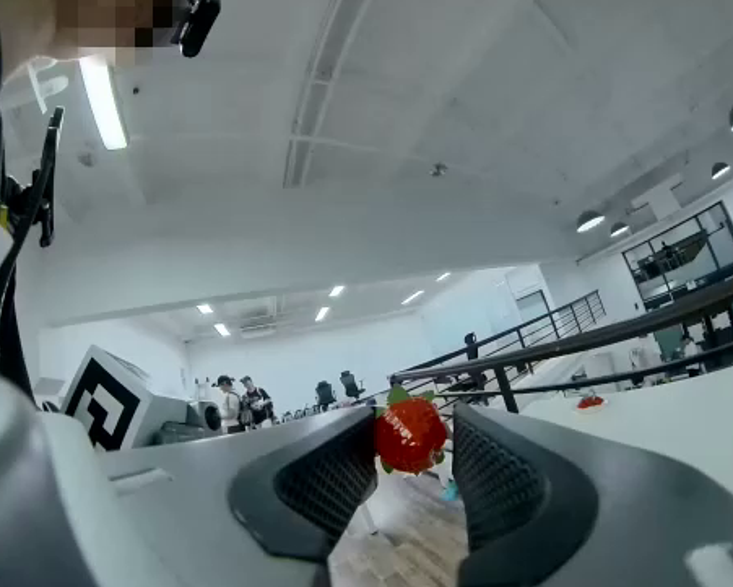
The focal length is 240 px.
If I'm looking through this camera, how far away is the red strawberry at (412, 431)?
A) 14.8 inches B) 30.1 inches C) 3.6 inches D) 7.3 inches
C
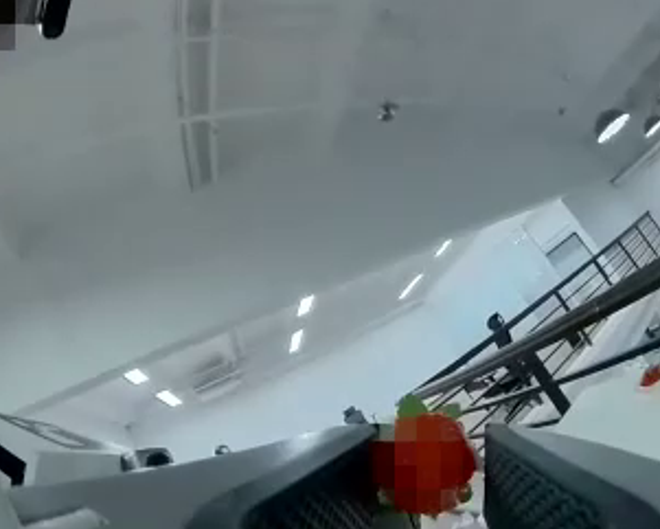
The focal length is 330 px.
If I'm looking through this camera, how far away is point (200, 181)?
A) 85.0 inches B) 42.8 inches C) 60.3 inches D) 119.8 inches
D
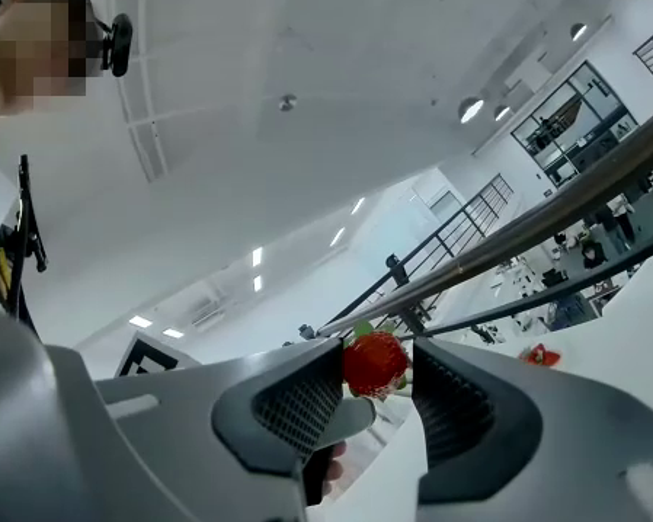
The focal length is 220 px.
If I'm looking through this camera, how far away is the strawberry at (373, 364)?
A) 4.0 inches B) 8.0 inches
A
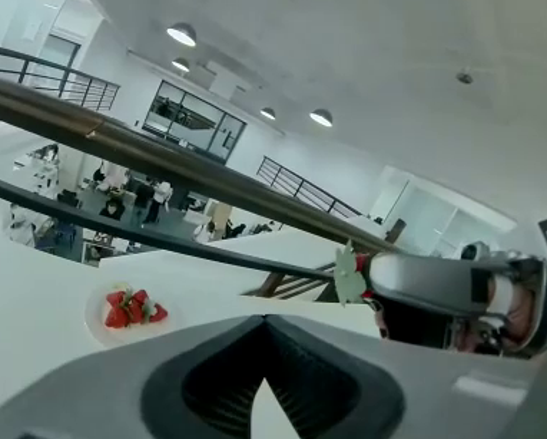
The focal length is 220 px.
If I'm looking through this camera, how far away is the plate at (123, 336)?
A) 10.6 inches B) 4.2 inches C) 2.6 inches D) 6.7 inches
A
